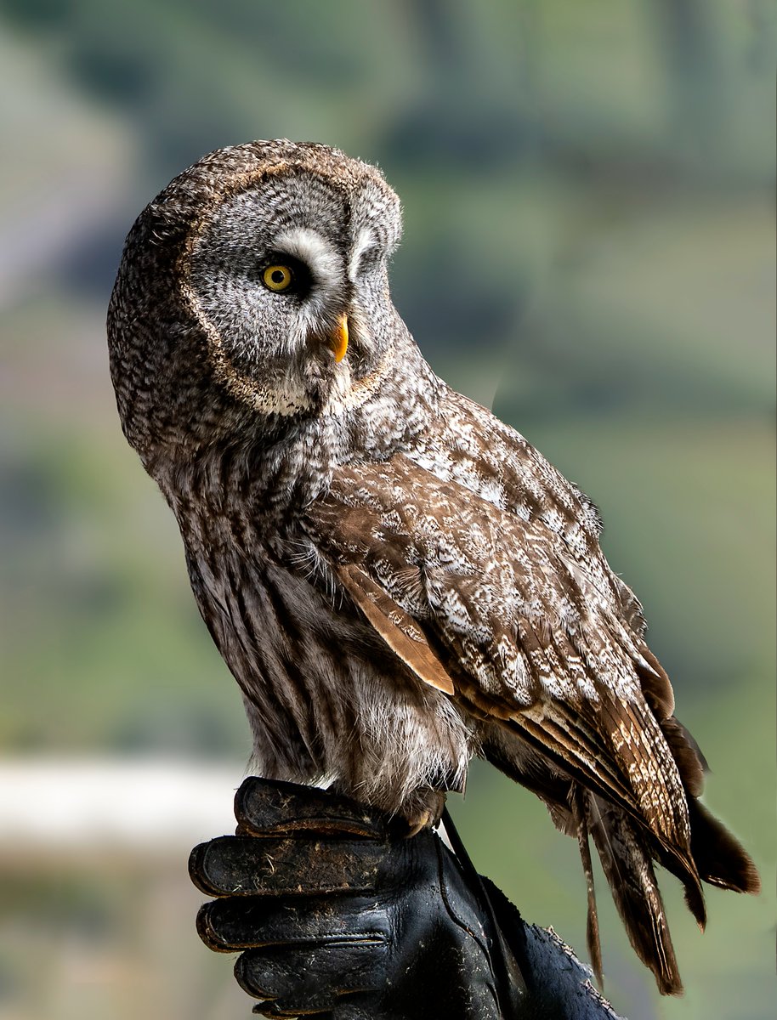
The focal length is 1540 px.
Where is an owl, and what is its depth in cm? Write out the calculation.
Pixel: (389, 537)
Edges: (157, 201), (677, 990)
Size in the image = sqrt((677 - 157)^2 + (990 - 201)^2) = 945 px
Actual size: about 59.0 cm
Depth = focal length * actual size / size in the image = 1540 * 59.0 / 945 = 96.1 cm
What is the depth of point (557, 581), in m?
0.986
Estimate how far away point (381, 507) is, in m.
0.939
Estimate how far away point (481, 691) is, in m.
0.935
